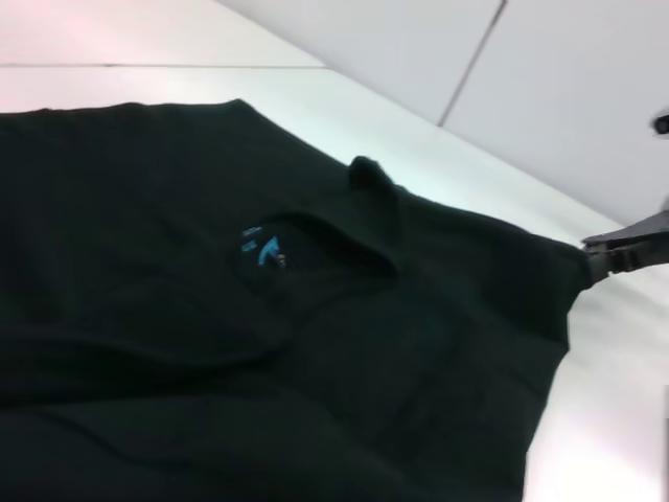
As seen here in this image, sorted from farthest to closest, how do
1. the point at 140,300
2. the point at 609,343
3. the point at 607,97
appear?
1. the point at 607,97
2. the point at 609,343
3. the point at 140,300

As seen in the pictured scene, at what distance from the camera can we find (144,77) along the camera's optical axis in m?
0.63

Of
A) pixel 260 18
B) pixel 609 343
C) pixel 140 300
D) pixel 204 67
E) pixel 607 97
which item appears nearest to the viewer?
pixel 140 300

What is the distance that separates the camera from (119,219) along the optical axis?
38.1 cm

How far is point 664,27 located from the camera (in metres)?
0.82

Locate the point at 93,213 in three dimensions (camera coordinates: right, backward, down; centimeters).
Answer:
(-13.7, -37.5, -2.4)

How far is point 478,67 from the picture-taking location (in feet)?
3.06

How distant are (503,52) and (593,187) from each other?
23.0 centimetres

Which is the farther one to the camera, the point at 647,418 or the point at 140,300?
the point at 647,418

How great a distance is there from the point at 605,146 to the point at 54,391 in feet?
2.70

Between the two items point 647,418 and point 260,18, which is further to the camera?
point 260,18

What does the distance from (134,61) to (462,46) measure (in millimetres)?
496

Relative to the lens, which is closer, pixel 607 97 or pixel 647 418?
pixel 647 418

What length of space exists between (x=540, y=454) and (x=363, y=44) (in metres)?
0.79

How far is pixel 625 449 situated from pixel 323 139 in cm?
42.3

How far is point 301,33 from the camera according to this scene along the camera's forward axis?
1056mm

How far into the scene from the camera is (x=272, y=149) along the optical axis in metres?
0.56

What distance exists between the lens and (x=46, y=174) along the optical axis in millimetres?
390

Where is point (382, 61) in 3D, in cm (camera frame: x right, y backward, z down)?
(8.5, -100.0, -30.5)

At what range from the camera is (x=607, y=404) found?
44.0cm

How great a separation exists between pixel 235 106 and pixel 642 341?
42.1 centimetres

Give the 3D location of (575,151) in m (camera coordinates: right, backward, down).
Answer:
(0.349, -0.903, -0.147)

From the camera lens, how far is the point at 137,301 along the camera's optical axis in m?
0.31
